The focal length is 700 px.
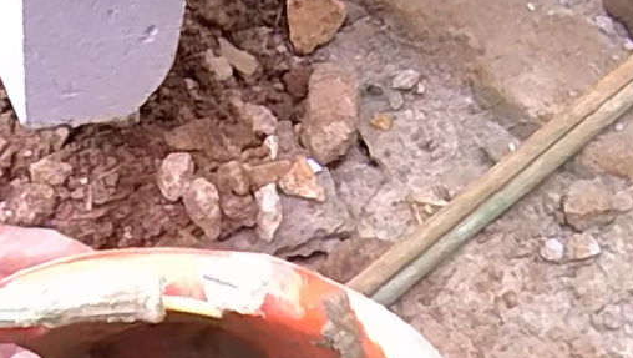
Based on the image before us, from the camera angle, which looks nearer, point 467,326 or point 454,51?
point 467,326

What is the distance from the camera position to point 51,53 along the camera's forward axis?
42.0cm

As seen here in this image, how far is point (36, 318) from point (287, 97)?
448mm

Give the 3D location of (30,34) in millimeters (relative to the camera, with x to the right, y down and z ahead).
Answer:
(-167, -84, 407)

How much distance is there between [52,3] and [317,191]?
0.27 meters

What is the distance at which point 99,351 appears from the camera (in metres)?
0.44

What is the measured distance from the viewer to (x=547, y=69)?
67.7 centimetres

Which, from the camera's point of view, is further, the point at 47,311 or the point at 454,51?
the point at 454,51

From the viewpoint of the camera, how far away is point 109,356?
0.44 m

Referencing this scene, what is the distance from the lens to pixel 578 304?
576mm

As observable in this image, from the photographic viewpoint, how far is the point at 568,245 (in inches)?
23.66

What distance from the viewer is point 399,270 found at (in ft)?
1.87

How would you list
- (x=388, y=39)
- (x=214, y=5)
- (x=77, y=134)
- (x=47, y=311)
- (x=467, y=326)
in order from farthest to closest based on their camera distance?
(x=388, y=39) > (x=214, y=5) > (x=467, y=326) > (x=77, y=134) > (x=47, y=311)

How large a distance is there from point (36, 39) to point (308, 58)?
0.33m

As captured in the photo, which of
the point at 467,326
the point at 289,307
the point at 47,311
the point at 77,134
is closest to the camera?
the point at 47,311

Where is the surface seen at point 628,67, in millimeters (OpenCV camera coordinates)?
(288, -102, 647)

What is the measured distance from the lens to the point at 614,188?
61.8 centimetres

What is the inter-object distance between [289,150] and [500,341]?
0.24 metres

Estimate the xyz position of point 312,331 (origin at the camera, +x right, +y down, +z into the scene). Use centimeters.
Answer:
(-0.2, 6.3, 28.9)

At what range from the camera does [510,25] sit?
0.70 meters

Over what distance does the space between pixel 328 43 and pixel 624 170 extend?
12.02 inches

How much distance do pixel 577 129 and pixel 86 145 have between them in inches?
16.41
